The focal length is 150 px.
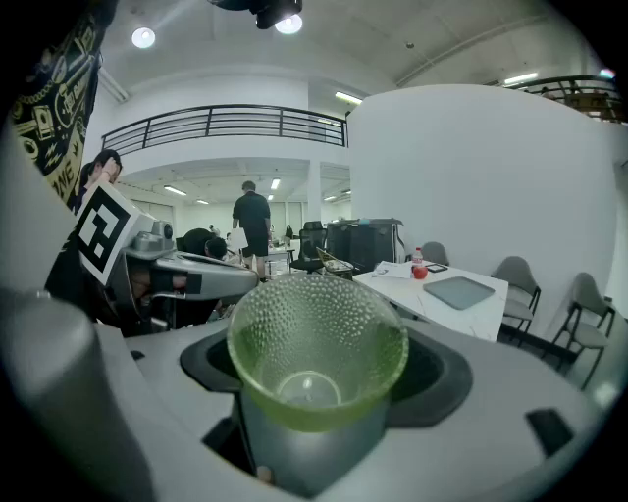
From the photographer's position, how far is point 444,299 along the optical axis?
1.539 feet

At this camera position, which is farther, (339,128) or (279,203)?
(279,203)

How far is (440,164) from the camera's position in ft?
4.349

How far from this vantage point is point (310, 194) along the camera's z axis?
2888 mm

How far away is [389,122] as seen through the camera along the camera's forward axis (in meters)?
1.839

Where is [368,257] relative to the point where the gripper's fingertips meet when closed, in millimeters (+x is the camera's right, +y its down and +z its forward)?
(638, 63, 1659)

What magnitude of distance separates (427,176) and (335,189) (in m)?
4.348

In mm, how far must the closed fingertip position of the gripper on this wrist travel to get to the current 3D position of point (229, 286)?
82

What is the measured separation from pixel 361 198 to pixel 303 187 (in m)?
2.859

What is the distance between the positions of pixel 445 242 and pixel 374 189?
1.510 meters

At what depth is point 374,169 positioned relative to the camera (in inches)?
93.37

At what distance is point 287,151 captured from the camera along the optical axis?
101.30 inches

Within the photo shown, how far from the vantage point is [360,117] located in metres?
2.415

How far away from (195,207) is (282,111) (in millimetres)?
4613

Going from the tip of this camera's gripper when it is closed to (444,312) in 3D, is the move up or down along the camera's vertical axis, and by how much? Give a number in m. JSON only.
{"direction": "down", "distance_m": 0.178}

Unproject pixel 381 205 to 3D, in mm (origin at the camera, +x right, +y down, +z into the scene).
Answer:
(1089, -723, 2356)

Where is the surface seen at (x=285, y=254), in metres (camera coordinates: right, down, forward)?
(-0.540, 0.110, 2.473)

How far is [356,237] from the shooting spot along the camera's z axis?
194.0cm

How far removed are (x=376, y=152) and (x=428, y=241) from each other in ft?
5.788

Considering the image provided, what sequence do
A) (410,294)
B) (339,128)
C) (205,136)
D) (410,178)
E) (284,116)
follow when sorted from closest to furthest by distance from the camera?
1. (410,294)
2. (410,178)
3. (205,136)
4. (284,116)
5. (339,128)

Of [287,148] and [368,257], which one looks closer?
[368,257]

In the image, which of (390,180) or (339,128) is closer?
(390,180)

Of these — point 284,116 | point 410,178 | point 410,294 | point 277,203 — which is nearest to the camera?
point 410,294

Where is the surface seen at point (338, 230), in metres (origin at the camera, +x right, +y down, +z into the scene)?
(0.354, -0.287, 2.467)

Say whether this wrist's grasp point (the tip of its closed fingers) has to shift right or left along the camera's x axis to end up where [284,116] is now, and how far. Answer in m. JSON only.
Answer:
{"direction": "left", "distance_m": 0.689}

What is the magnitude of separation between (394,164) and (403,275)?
6.781 ft

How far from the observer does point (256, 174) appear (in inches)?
144.30
